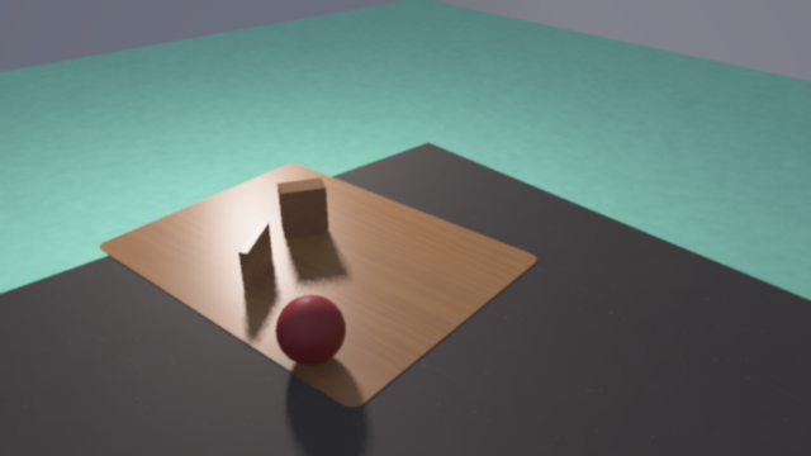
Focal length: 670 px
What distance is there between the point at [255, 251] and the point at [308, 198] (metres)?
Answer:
approx. 0.13 meters
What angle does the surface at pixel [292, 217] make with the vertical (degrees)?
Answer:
approx. 0°
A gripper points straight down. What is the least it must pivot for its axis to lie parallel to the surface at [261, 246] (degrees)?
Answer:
approx. 1°
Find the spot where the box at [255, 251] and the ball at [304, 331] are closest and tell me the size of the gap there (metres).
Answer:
approx. 0.12 meters
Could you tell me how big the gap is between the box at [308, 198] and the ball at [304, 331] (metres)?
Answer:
approx. 0.22 meters
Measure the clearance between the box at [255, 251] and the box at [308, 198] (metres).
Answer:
approx. 0.05 meters
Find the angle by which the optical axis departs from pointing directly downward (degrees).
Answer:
approx. 60°
